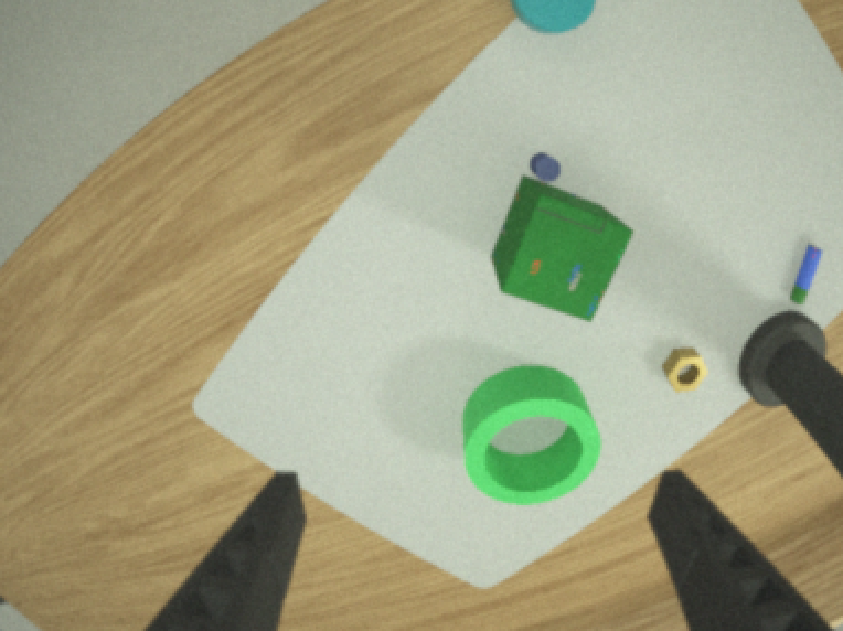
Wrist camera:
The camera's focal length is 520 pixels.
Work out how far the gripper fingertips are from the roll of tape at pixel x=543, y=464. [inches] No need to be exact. 13 in
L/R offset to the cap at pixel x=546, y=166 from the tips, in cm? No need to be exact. Right by 5 cm
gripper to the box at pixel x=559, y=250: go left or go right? Right
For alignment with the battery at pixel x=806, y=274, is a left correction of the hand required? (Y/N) N
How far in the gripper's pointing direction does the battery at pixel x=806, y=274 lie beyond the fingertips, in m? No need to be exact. 0.25 m
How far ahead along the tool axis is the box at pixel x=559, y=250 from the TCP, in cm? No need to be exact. 19 cm
